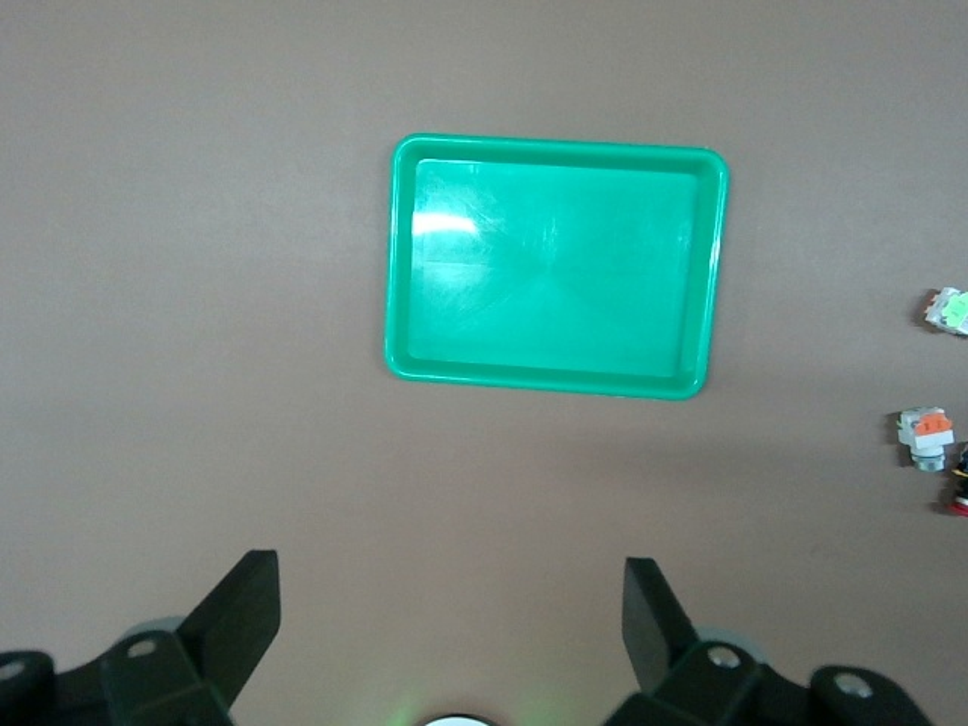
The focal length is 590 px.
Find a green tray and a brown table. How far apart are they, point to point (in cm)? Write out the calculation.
Green tray: pixel (558, 265), depth ≈ 62.0 cm
Brown table: pixel (195, 304), depth ≈ 64.9 cm
Difference in the image plane ≈ 40.2 cm
Depth difference = 64.9 - 62.0 = 2.9 cm
Straight-line distance = √(difference in the image plane² + depth difference²) = √(40.2² + 2.9²) = 40.3 cm
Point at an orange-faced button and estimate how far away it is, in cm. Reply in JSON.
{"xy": [924, 437], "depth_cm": 59.9}
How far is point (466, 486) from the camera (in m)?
0.663
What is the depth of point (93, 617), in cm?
71.4
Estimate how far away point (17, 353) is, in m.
0.668
